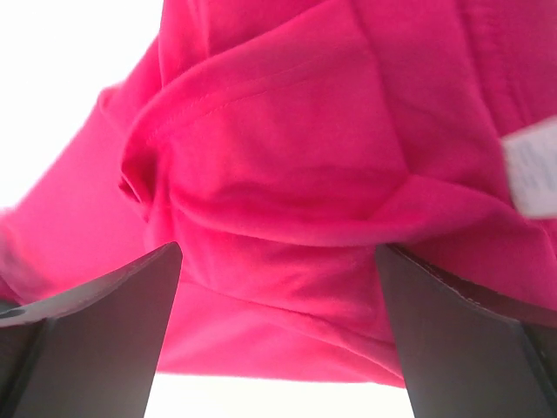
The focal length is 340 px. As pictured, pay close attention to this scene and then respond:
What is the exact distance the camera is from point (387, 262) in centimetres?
13.5

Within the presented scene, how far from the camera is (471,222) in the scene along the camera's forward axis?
12.2 centimetres

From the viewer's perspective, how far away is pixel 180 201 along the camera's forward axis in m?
0.16

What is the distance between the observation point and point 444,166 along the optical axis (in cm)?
12.9

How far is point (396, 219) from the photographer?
0.13m

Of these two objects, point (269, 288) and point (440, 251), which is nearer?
point (440, 251)

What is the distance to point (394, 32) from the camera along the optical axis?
0.405ft

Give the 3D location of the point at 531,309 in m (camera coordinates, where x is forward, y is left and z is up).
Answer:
(0.074, -0.056, -0.024)

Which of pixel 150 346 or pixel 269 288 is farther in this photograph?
pixel 269 288

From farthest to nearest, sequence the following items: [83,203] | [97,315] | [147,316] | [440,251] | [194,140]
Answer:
[83,203]
[194,140]
[440,251]
[147,316]
[97,315]

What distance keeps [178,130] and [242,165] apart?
0.118 ft

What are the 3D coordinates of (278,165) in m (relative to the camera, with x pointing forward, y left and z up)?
(0.144, 0.002, 0.016)

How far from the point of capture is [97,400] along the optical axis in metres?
0.08

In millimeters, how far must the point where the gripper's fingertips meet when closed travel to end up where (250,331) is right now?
57

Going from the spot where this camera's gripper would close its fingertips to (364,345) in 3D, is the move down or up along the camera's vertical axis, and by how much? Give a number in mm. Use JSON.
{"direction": "down", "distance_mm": 46}

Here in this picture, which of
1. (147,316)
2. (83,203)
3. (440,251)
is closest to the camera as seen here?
(147,316)

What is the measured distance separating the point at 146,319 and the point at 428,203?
0.11 meters

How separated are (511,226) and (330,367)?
0.338ft

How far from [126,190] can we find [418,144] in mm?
138

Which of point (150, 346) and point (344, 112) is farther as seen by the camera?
point (344, 112)

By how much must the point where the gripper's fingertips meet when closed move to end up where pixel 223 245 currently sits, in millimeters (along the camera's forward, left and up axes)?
(7, 27, -2)

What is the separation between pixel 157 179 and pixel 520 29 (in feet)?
0.52

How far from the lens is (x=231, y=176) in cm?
14.7

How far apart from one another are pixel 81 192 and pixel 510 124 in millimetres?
207

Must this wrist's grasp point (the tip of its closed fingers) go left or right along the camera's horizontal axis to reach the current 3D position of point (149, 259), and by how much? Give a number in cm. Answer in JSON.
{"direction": "left", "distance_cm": 4.5}

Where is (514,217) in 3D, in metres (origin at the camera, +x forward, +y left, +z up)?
(0.118, -0.083, -0.006)

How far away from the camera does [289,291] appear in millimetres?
152
